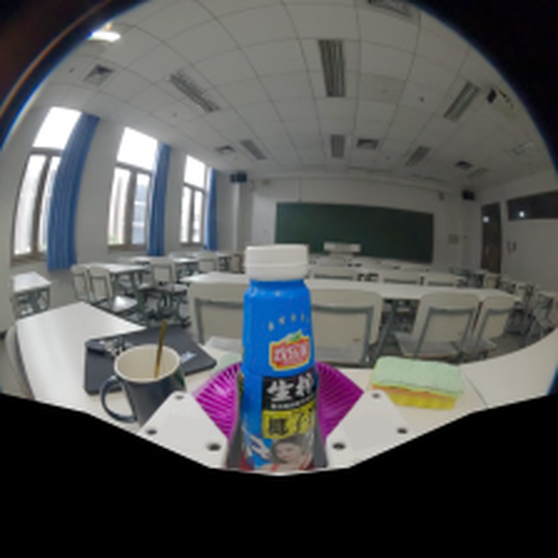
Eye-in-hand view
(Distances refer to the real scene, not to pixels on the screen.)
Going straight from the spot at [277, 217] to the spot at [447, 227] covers 5.26 m.
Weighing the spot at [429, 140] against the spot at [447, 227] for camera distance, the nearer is the spot at [429, 140].
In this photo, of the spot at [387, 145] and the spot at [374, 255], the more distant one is the spot at [374, 255].
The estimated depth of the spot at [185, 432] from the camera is 0.07 m.
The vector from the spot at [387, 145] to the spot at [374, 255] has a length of 3.12 m.
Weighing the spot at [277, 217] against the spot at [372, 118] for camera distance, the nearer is the spot at [372, 118].
